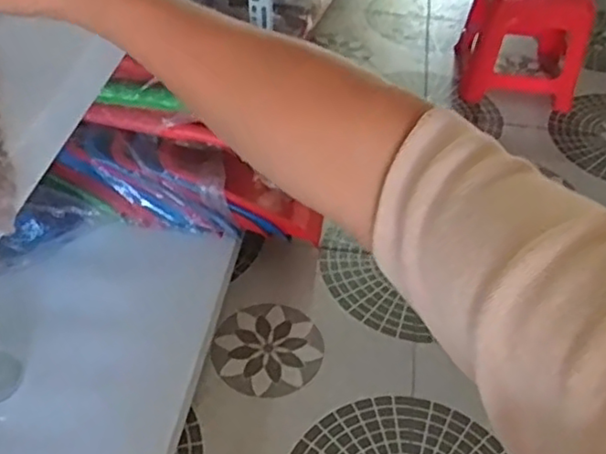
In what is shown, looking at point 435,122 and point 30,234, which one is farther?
point 30,234

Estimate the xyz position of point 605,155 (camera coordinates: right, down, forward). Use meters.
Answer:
(0.713, -0.165, 1.482)

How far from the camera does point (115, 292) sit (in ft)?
3.52

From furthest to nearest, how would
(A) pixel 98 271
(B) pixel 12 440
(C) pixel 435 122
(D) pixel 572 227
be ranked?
(A) pixel 98 271
(B) pixel 12 440
(C) pixel 435 122
(D) pixel 572 227

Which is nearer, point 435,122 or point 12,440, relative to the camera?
point 435,122

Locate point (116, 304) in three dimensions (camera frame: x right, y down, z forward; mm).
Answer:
(-310, 131, 1060)

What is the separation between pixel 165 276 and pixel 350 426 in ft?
1.31

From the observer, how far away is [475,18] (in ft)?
5.32

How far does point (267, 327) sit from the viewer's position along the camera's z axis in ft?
3.60

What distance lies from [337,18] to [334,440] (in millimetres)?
1196

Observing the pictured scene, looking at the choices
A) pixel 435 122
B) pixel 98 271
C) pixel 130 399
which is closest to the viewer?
pixel 435 122

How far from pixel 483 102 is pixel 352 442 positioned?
37.70 inches

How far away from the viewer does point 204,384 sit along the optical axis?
101.0 cm

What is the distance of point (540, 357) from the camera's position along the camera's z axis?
0.24 meters

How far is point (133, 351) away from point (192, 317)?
108 millimetres

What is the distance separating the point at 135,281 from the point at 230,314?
170mm

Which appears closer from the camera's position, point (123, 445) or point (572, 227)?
point (572, 227)

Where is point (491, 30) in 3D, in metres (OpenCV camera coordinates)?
(0.467, -0.482, 1.583)

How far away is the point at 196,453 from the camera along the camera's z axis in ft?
3.06

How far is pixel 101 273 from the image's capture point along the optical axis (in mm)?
1085

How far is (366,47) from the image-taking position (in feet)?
5.84

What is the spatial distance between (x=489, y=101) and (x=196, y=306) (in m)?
0.92

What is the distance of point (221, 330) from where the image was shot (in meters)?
1.07
